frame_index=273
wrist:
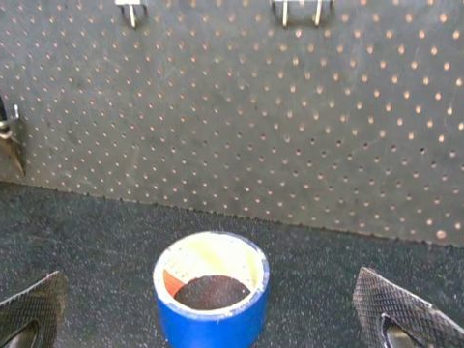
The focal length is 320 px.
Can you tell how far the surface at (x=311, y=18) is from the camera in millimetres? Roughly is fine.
284mm

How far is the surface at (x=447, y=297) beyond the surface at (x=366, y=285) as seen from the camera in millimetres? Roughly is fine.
198mm

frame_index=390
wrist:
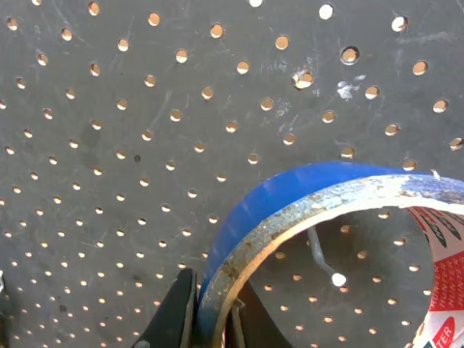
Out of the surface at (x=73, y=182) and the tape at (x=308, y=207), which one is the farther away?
the surface at (x=73, y=182)

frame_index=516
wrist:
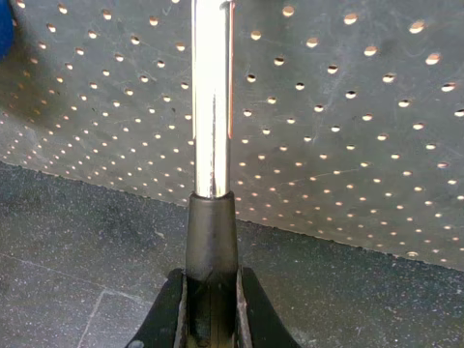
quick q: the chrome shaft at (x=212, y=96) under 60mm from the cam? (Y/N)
N

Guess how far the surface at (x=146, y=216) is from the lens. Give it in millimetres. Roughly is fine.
316mm

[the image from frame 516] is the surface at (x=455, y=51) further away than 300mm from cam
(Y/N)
N

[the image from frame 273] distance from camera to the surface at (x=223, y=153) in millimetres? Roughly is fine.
359mm

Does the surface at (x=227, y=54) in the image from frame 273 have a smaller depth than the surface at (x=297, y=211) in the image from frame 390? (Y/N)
N

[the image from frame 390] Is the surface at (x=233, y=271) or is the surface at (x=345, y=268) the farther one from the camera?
the surface at (x=345, y=268)

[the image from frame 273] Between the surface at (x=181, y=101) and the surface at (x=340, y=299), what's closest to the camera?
the surface at (x=340, y=299)

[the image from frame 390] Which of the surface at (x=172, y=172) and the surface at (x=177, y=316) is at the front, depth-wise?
the surface at (x=177, y=316)

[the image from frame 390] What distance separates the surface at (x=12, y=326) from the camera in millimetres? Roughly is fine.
236mm

